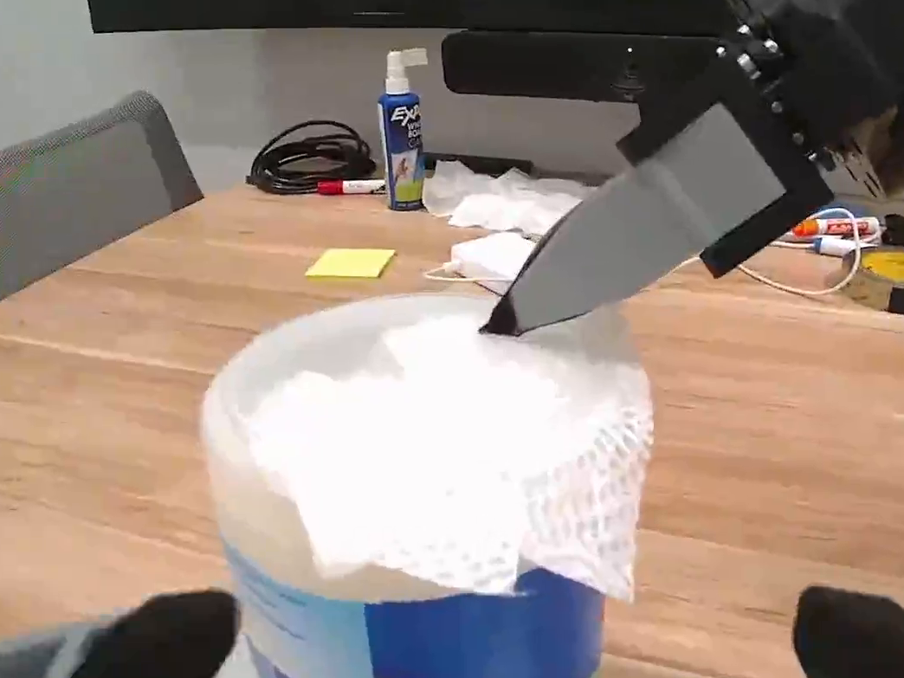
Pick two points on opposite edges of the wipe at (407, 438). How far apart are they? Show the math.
Real size ≈ 9.4 cm
Opposite edges: (241, 422), (646, 461)
Size in the image = √((646 - 241)² + (461 - 422)²) = 407 px
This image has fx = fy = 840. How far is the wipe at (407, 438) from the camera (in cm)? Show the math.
Distance = focal length · real size / size in the image = 840 · 9.4 / 407 = 19.4 cm
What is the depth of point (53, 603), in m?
0.442
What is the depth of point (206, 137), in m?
1.333
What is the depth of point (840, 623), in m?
0.101
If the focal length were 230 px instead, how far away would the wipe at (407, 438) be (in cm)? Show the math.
Distance = focal length · real size / size in the image = 230 · 9.4 / 407 = 5.3 cm
